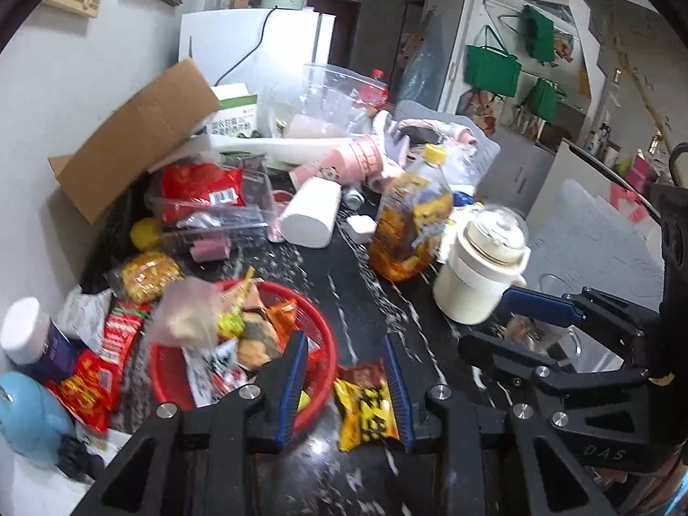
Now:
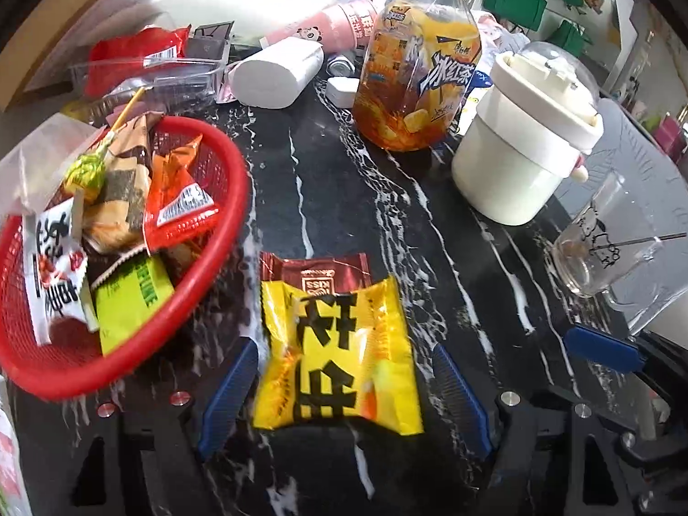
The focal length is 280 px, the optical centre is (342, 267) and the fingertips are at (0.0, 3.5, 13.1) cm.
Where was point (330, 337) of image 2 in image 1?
[373, 404]
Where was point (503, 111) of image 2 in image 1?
[461, 264]
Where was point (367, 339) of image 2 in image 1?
[390, 401]
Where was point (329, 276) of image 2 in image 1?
[366, 373]
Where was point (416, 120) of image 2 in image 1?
[410, 264]
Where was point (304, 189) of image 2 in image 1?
[345, 317]
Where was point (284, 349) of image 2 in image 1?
[350, 412]
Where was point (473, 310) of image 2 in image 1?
[445, 381]
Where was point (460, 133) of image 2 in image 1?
[438, 265]
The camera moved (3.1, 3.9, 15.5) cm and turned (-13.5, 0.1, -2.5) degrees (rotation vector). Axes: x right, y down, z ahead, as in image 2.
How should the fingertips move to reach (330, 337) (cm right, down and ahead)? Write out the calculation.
In image 1: (373, 404)
Lens distortion: too large to triangulate
Depth by eye ≈ 11.6 cm
Right of the camera = (x - centre x) · depth / focal length = (330 - 342) · 11.6 / 280 = -0.5 cm
Down from the camera = (y - centre y) · depth / focal length = (337 - 267) · 11.6 / 280 = 2.9 cm
Offset = (right, down, depth) - fingertips = (-0.5, 2.9, 11.6) - (0.0, 3.5, 13.1) = (-0.5, -0.6, -1.5) cm
Would closing now pinch that exact spot? yes
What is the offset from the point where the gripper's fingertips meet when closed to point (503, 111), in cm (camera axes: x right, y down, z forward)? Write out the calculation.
In image 1: (461, 264)
Lens distortion: too large to triangulate
Depth by eye ≈ 14.9 cm
Right of the camera ≈ 11.3 cm
Down from the camera ≈ -10.9 cm
Offset = (right, down, depth) - fingertips = (11.3, -10.9, 14.9) - (0.0, 3.5, 13.1) = (11.3, -14.4, 1.8) cm
Would closing now pinch that exact spot? no
